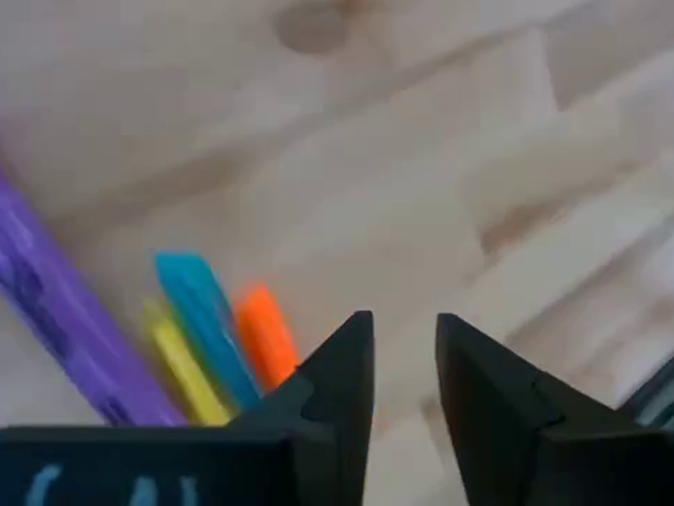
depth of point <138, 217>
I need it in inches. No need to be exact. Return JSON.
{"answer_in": 6}
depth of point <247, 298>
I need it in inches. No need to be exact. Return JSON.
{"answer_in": 6}
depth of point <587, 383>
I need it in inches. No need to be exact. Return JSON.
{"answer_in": 10}
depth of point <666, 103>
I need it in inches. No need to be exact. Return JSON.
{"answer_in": 9}
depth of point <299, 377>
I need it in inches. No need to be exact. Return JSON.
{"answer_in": 3}
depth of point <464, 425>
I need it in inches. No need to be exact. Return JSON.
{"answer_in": 3}
